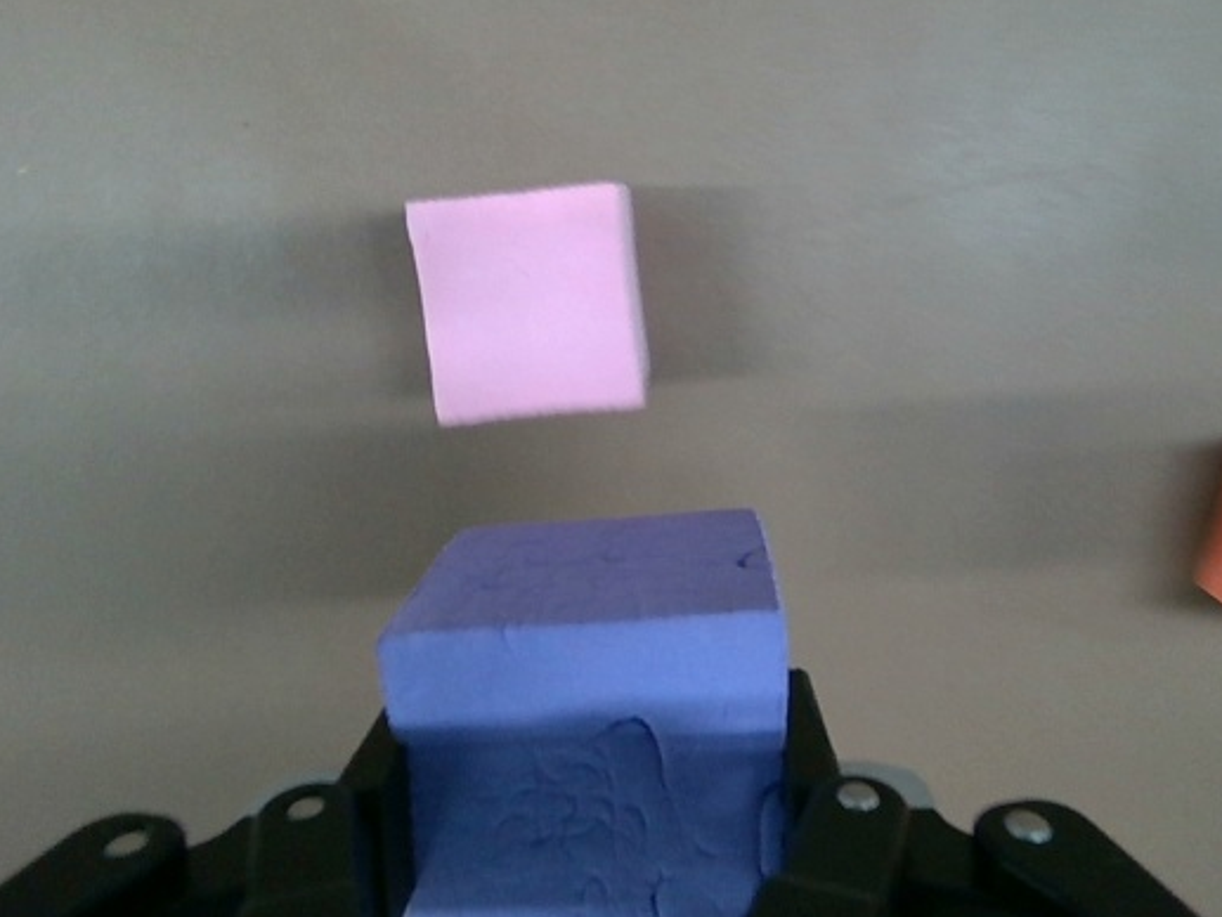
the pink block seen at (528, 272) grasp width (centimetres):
5.8
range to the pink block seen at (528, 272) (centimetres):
24.8
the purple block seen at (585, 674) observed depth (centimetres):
12.6
